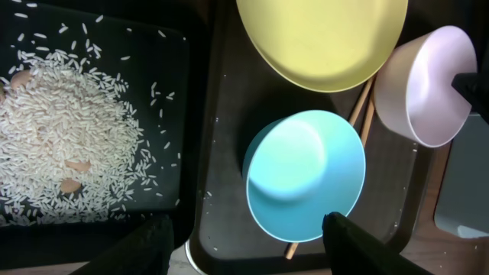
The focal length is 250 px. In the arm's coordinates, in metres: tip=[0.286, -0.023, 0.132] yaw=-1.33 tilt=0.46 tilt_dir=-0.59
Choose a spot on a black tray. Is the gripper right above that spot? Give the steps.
Black tray: at (169, 62)
Going straight down, the gripper lands at: (192, 153)
Offset right in the image ≈ -0.018 m
Offset up in the image ≈ 0.078 m
Image right, in the arm's axes = (cos(yaw), sin(yaw)) = (cos(-1.33), sin(-1.33)) = (0.238, -0.971)
Image up, in the arm's axes = (-sin(yaw), cos(yaw)) = (0.971, 0.238)
Move = offset right × image right + offset up × image up = -0.018 × (0.238, -0.971) + 0.078 × (0.971, 0.238) = (0.071, 0.036) m
Target = tip + move = (0.286, -0.023) + (0.071, 0.036) = (0.357, 0.013) m
Distance to move = √(0.071² + 0.036²) = 0.080 m
Lined up (within 0.02 m)? 0.080 ≥ 0.02, so no
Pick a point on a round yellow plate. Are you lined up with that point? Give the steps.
Round yellow plate: at (325, 40)
Going straight down, the gripper lands at: (192, 153)
Offset right in the image ≈ 0.131 m
Offset up in the image ≈ 0.108 m
Image right, in the arm's axes = (cos(yaw), sin(yaw)) = (cos(-1.33), sin(-1.33)) = (0.238, -0.971)
Image up, in the arm's axes = (-sin(yaw), cos(yaw)) = (0.971, 0.238)
Move = offset right × image right + offset up × image up = 0.131 × (0.238, -0.971) + 0.108 × (0.971, 0.238) = (0.136, -0.101) m
Target = tip + move = (0.286, -0.023) + (0.136, -0.101) = (0.422, -0.124) m
Distance to move = √(0.136² + (-0.101)²) = 0.169 m
Lined up (within 0.02 m)? 0.169 ≥ 0.02, so no
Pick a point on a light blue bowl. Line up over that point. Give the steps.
Light blue bowl: at (304, 161)
Going straight down, the gripper lands at: (192, 153)
Offset right in the image ≈ 0.113 m
Offset up in the image ≈ -0.014 m
Image right, in the arm's axes = (cos(yaw), sin(yaw)) = (cos(-1.33), sin(-1.33)) = (0.238, -0.971)
Image up, in the arm's axes = (-sin(yaw), cos(yaw)) = (0.971, 0.238)
Move = offset right × image right + offset up × image up = 0.113 × (0.238, -0.971) + (-0.014) × (0.971, 0.238) = (0.013, -0.113) m
Target = tip + move = (0.286, -0.023) + (0.013, -0.113) = (0.299, -0.136) m
Distance to move = √(0.013² + (-0.113)²) = 0.114 m
Lined up to begin with (within 0.02 m)? 0.114 ≥ 0.02, so no
